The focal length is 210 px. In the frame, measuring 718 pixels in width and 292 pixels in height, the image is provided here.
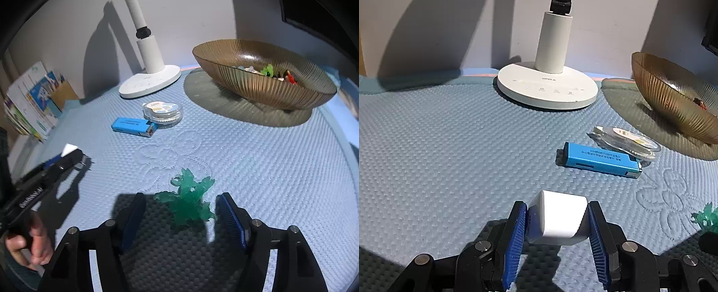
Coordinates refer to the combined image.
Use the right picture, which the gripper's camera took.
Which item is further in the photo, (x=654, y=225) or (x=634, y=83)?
(x=634, y=83)

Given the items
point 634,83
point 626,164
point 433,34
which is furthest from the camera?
point 634,83

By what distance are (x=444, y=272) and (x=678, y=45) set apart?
0.596 m

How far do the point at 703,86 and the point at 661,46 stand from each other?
0.460 feet

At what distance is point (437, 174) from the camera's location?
0.536 feet

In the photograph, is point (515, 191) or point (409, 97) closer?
point (515, 191)

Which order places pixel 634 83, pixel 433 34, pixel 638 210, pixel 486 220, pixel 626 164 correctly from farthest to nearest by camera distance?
pixel 634 83 → pixel 433 34 → pixel 626 164 → pixel 638 210 → pixel 486 220

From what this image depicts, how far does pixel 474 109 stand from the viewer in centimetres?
24.1

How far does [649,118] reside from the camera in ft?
0.949

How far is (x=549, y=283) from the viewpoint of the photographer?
0.363 feet

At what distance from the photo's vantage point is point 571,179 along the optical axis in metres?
0.180

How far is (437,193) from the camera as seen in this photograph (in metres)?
0.150

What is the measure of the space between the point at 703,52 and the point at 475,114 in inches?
24.30

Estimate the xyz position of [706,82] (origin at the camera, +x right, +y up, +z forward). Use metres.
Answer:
(0.386, 0.153, 0.346)

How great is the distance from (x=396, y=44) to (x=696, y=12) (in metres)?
0.677

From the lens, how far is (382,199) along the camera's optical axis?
5.23 inches

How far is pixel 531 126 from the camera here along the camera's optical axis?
231 mm

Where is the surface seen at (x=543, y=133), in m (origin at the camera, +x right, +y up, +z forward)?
(0.005, 0.014, 0.225)

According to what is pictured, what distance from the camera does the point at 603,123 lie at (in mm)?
258

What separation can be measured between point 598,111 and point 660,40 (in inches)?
11.85

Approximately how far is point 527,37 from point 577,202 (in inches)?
13.24

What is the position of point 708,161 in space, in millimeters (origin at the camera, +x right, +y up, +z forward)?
(252, -22, 231)

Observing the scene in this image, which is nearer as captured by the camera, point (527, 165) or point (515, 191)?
point (515, 191)
